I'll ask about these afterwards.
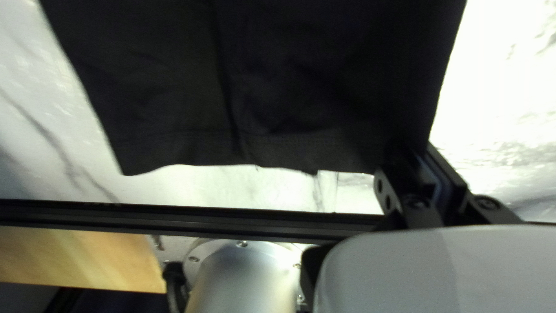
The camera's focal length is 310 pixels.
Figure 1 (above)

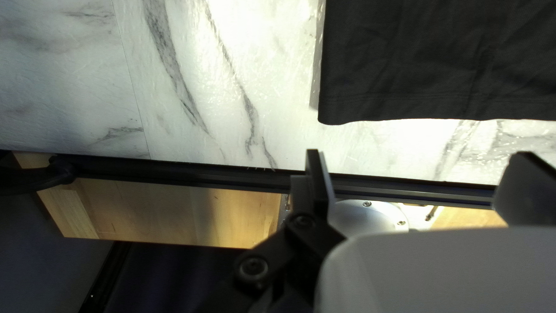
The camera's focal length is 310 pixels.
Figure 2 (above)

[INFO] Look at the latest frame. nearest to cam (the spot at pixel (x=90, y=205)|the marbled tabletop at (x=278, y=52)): the marbled tabletop at (x=278, y=52)
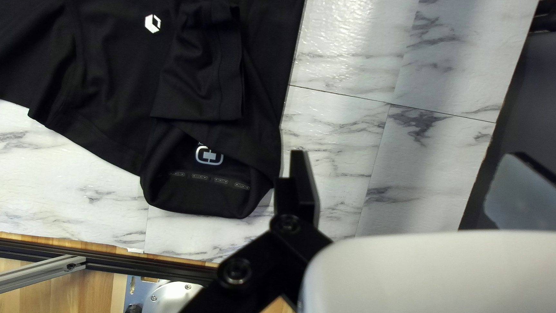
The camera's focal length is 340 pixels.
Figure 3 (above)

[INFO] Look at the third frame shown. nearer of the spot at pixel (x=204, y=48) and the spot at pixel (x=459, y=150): the spot at pixel (x=204, y=48)
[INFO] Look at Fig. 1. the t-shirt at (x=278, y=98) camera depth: 17.7 cm
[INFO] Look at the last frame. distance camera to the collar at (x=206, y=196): 46.8 cm
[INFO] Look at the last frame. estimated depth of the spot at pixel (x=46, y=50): 41.2 cm
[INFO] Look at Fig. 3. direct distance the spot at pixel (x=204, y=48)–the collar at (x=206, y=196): 19.6 cm
